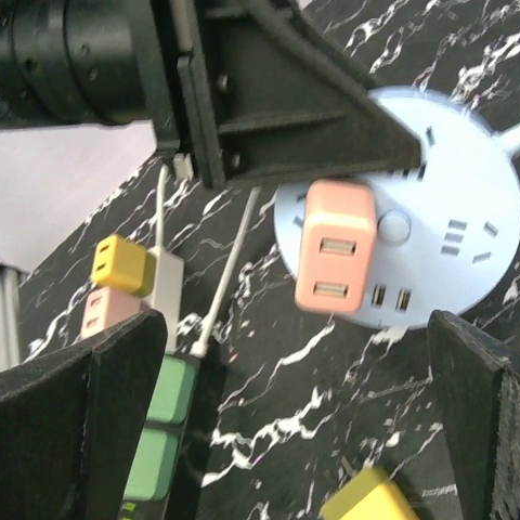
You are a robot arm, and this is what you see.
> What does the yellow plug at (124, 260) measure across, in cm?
Somewhere near 5.0 centimeters.
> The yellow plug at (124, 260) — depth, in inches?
The yellow plug at (124, 260) sits about 15.4 inches away.
